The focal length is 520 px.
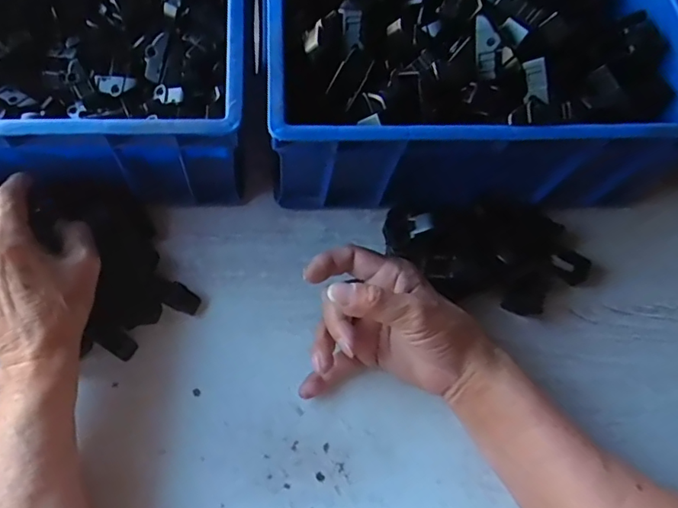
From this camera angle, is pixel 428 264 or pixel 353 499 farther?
pixel 428 264

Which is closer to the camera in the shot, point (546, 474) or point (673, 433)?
point (546, 474)

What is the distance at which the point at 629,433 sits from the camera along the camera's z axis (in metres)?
0.447

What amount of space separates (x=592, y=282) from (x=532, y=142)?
0.161m

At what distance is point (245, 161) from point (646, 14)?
1.150 ft

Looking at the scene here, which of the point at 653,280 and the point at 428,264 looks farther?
the point at 653,280

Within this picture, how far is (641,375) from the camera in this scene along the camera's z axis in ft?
1.528

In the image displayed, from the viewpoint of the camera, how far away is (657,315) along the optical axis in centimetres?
48.6

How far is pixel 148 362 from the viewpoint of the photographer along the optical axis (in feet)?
1.347

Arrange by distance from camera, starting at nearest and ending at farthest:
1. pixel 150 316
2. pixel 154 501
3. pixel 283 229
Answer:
1. pixel 154 501
2. pixel 150 316
3. pixel 283 229

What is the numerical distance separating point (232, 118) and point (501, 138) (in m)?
0.189

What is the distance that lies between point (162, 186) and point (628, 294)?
0.412m

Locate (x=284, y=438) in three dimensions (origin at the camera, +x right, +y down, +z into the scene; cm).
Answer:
(-4.5, 14.2, 40.9)

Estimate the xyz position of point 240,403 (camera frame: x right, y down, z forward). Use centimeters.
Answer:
(-8.0, 11.8, 41.4)

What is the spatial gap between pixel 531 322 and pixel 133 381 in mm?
332

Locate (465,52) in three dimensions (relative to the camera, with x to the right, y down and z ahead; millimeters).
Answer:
(93, -153, 399)

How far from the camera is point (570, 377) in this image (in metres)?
0.457

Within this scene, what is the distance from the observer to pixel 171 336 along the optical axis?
1.386 ft

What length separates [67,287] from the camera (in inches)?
13.79

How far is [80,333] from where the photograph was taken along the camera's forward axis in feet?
1.183

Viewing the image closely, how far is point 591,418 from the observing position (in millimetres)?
447

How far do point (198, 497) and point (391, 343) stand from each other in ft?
0.601

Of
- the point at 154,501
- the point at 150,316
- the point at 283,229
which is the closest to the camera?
the point at 154,501
